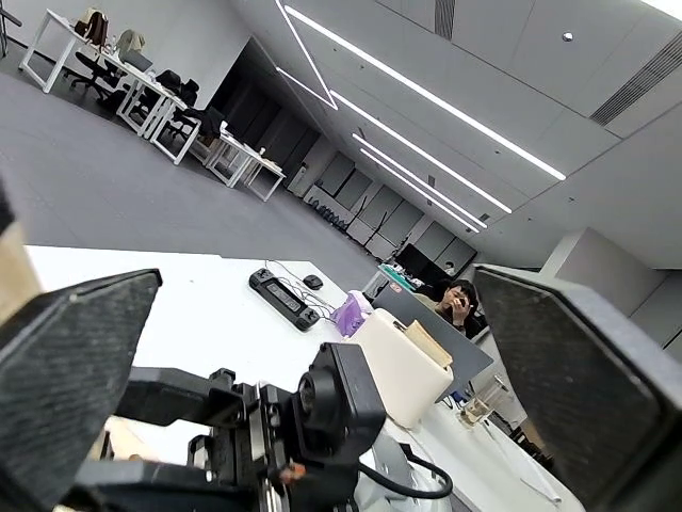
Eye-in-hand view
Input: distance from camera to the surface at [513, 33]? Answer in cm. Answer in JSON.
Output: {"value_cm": 219.5}
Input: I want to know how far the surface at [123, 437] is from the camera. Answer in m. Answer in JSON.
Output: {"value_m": 0.298}
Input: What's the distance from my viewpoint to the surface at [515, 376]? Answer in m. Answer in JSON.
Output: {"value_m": 0.084}
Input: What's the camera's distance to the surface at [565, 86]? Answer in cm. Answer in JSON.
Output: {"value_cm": 231.5}
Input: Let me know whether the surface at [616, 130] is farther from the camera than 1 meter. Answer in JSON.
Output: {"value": true}
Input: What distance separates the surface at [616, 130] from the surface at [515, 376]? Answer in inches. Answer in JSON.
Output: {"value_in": 125.5}
